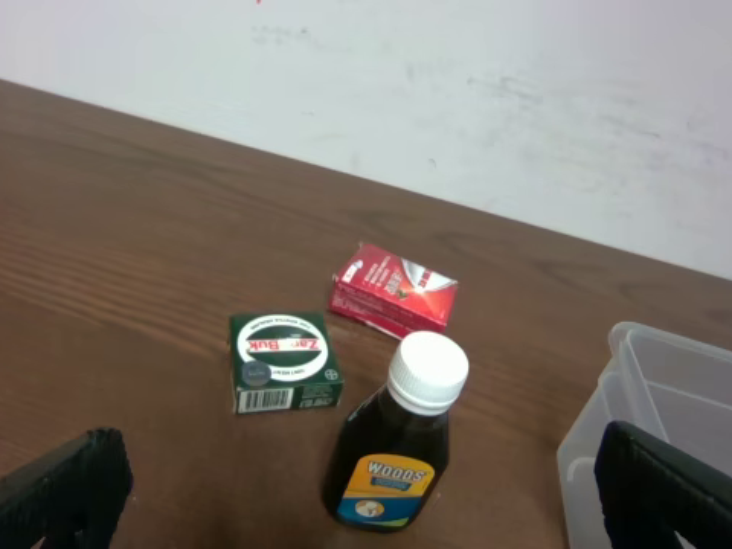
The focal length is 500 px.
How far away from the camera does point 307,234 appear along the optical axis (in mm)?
471

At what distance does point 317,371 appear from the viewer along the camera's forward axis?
295 mm

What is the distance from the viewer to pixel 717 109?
19.97 inches

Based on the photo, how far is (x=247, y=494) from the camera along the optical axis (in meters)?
0.25

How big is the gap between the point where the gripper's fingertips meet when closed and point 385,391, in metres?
0.12

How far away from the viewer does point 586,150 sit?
0.55m

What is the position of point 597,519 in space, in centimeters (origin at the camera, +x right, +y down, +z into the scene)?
(11.7, 12.4, 25.2)

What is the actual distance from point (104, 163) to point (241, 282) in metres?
0.23

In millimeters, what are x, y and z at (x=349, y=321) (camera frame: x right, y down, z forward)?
(-13, 36, 381)

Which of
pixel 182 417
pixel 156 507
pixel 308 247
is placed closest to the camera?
pixel 156 507

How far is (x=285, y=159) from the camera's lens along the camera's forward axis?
59.9 cm

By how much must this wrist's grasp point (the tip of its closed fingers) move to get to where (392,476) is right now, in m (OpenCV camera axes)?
(0.015, 0.056, 0.125)

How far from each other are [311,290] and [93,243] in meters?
0.18

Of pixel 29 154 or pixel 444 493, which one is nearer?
pixel 444 493

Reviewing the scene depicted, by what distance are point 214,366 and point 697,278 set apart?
57.7 cm

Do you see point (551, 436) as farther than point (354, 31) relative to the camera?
No

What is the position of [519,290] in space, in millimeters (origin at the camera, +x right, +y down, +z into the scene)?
(146, 15, 479)

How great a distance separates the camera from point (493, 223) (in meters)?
0.59

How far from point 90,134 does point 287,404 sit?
0.42 meters

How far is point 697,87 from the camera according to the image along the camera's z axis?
0.50 m

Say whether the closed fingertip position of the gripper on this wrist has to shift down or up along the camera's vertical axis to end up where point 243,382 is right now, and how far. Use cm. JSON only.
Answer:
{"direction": "down", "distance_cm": 2.7}

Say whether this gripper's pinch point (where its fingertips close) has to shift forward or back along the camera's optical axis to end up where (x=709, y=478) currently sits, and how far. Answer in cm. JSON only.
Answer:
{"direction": "back", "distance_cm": 2.4}

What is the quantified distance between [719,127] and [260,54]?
0.49 meters

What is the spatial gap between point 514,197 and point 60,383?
491 millimetres

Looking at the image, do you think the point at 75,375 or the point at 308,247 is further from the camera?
the point at 308,247

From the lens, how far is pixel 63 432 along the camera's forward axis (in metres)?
0.25

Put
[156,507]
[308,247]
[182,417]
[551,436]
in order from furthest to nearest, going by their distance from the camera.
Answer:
[308,247] → [551,436] → [182,417] → [156,507]
